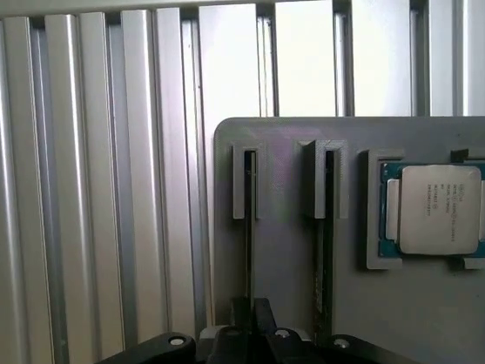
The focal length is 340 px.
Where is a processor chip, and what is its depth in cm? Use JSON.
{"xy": [441, 195], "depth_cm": 15.7}
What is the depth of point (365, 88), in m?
0.178
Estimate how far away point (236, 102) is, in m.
0.180
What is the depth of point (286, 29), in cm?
17.8
